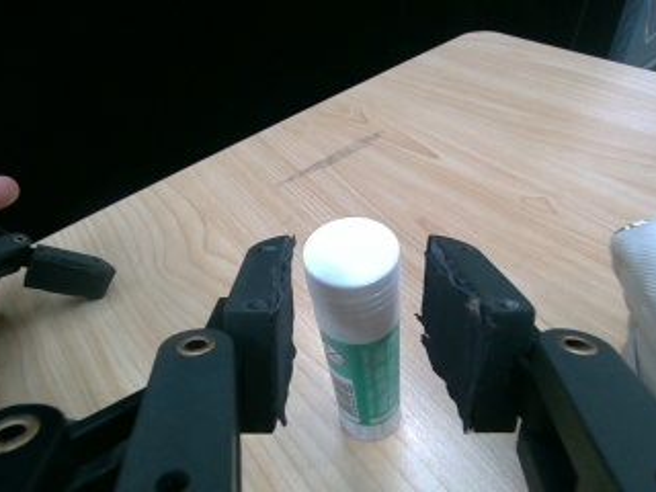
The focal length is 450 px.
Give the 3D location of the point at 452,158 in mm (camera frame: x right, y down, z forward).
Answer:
(82, -58, 297)

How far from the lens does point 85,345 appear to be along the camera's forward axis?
227 mm

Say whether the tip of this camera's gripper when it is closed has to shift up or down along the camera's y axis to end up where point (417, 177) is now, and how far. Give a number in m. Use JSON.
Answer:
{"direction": "up", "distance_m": 0.051}

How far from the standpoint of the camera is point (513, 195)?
0.263m

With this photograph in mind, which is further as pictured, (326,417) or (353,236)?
(326,417)

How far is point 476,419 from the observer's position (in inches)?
3.07

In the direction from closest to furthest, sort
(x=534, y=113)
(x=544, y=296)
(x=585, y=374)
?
(x=585, y=374) < (x=544, y=296) < (x=534, y=113)

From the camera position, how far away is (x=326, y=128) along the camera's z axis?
0.345 metres

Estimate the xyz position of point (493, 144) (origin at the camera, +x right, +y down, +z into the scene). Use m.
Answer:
(0.111, -0.069, 0.302)

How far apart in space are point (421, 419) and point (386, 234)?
0.320 feet

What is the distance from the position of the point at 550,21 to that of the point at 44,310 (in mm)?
1283

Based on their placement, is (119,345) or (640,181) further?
(640,181)

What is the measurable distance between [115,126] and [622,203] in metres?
0.782

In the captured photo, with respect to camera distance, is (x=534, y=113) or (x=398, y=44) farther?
(x=398, y=44)

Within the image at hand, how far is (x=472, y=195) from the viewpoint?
268 mm

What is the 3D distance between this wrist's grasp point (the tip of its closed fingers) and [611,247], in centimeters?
7.0

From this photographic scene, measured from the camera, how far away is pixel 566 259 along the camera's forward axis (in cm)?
22.6

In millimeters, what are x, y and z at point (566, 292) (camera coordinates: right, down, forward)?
(113, 22, 211)

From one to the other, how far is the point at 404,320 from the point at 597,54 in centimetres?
125.8

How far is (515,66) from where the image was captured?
377 mm

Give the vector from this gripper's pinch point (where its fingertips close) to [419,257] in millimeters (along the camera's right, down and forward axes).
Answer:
(41, 0, 127)

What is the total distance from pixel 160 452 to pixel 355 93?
365 millimetres

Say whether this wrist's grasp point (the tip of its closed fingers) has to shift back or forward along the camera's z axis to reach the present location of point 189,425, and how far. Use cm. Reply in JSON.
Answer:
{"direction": "back", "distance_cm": 5.9}

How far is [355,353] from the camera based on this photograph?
12.8 centimetres

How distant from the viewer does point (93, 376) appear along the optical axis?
0.698ft

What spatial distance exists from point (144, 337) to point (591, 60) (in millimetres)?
396

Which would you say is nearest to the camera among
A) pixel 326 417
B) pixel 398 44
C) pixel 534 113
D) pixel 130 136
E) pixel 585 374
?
pixel 585 374
